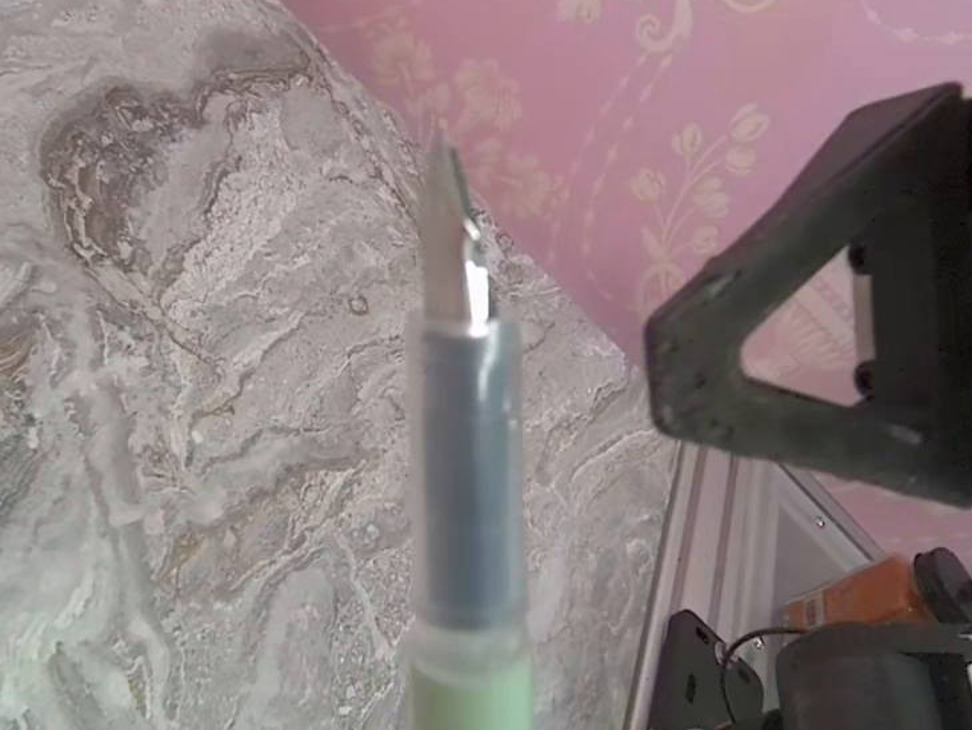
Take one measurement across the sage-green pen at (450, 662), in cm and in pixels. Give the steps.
True span: about 1.1 cm
Edges: (406, 664), (528, 661)
Span in pixels = sqrt((528 - 406)^2 + (664 - 661)^2) = 122 px
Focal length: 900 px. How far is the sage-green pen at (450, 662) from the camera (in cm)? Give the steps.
Depth = focal length * true span / span in pixels = 900 * 1.1 / 122 = 8.1 cm
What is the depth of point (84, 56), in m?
0.43
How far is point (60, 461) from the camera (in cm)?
32.7
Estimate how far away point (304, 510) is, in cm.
38.4
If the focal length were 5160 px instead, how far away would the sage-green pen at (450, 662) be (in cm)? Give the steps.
Depth = focal length * true span / span in pixels = 5160 * 1.1 / 122 = 46.5 cm
